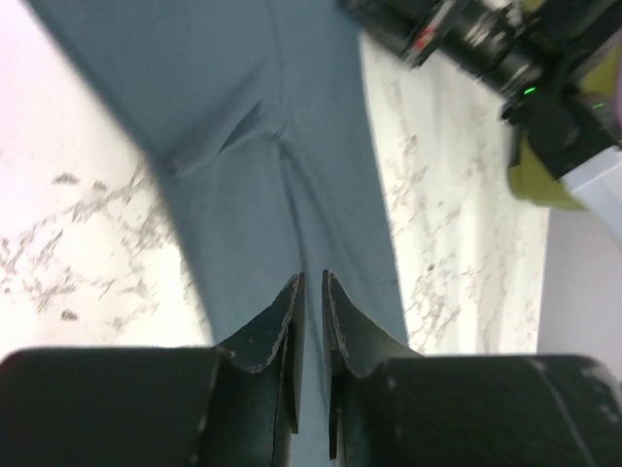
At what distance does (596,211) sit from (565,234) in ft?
1.552

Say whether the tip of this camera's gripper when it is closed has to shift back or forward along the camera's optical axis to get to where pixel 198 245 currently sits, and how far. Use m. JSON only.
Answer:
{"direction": "forward", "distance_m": 0.156}

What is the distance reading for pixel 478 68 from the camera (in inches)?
13.84

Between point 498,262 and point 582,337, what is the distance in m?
0.297

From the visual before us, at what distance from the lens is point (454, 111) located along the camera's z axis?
501 millimetres

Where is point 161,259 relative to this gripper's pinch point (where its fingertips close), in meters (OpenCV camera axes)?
(-0.117, 0.000, 0.141)

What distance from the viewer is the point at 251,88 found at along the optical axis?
32.2 cm

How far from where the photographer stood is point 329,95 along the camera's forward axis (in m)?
0.371

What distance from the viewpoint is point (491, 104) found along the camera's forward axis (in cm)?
55.6

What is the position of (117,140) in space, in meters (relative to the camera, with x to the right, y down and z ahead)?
(-0.140, -0.066, 0.265)

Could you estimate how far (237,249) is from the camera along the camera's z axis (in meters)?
0.327

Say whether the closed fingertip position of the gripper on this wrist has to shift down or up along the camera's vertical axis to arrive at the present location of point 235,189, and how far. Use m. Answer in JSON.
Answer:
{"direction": "up", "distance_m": 0.057}

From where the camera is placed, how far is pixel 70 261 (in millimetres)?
254

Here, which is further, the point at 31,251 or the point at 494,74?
the point at 494,74

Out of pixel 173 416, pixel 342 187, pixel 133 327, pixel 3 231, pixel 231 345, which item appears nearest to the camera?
pixel 173 416

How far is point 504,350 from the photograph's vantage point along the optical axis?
645 millimetres

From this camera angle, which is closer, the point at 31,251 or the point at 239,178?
the point at 31,251

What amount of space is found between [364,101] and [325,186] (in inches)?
4.17

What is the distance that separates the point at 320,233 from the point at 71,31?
246 millimetres

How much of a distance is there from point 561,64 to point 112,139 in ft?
1.207

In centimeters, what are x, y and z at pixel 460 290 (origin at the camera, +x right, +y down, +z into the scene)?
(20.6, 7.9, 54.5)

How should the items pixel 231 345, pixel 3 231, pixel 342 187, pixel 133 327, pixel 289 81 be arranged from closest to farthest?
pixel 231 345, pixel 3 231, pixel 133 327, pixel 289 81, pixel 342 187

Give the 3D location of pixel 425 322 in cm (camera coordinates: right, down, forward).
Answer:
(14.3, 11.5, 50.0)

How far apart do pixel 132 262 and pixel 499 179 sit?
52.8 cm

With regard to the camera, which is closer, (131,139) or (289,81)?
(131,139)

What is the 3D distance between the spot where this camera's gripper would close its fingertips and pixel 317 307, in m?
0.240

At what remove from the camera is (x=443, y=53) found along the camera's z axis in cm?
36.1
